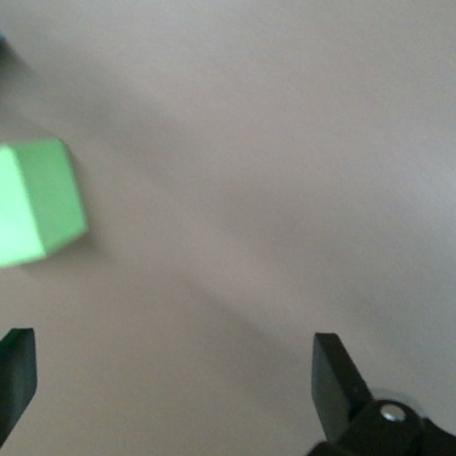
the green block near (1, 206) left-right relation to gripper	left
fingers to the green block near (1, 206) forward along the gripper's axis (cm)	8.3
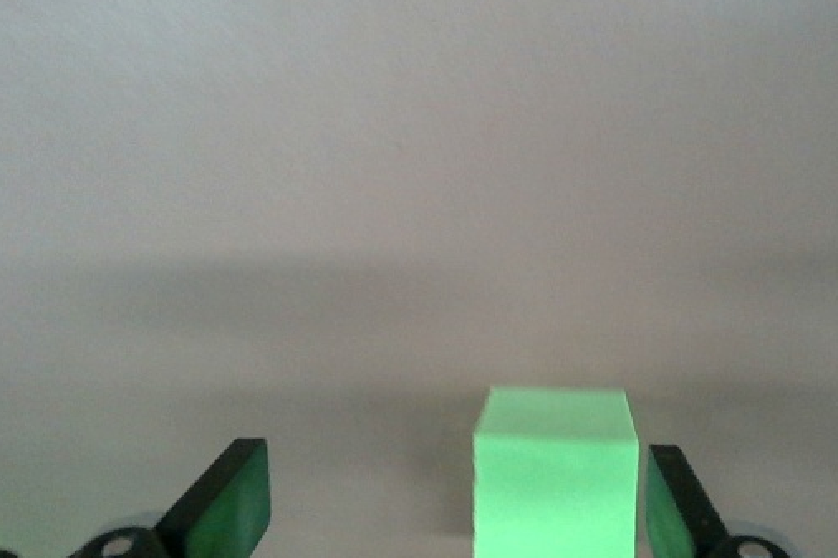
the green block near (557, 451) left-right relation to gripper	right
fingers to the green block near (557, 451) forward along the gripper's axis (cm)	6.1
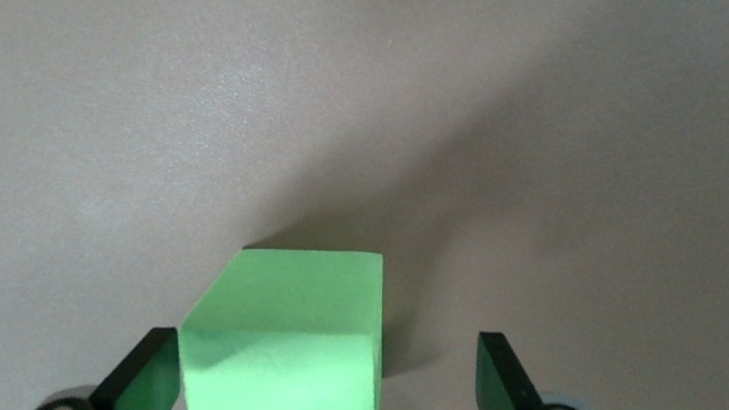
the green block near (282, 342) left-right relation to gripper	left
